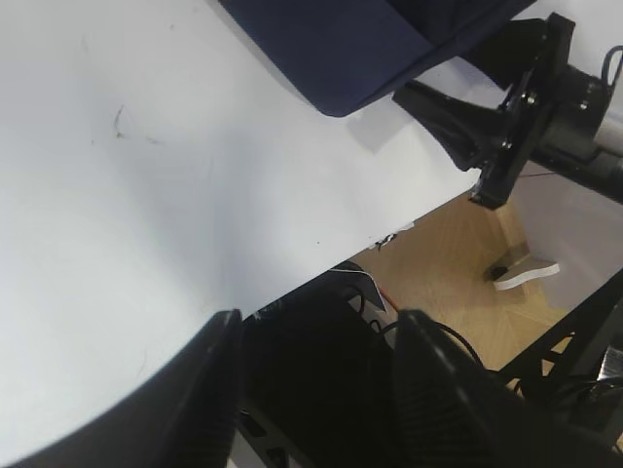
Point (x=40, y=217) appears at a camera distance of 29.0 centimetres.
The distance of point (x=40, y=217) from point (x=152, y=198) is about 6.5 centimetres.
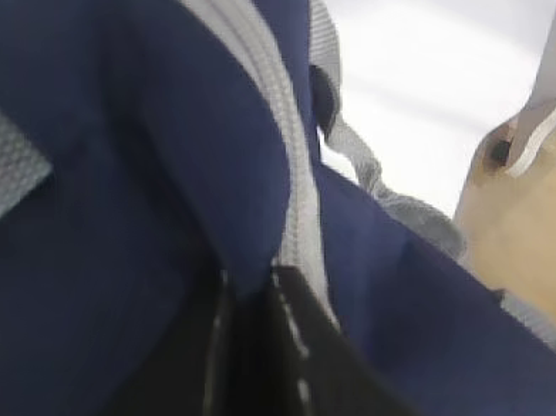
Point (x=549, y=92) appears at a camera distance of 131.1 centimetres.
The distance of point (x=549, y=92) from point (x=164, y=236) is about 132.7 centimetres.
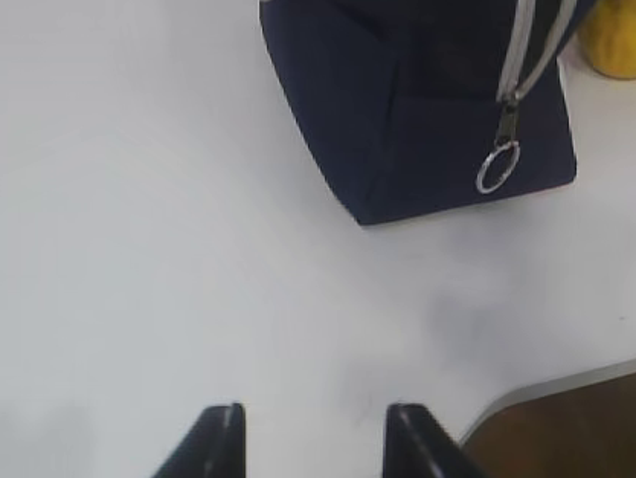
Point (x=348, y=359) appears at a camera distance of 38.1 centimetres.
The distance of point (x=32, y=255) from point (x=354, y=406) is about 20.2 centimetres.
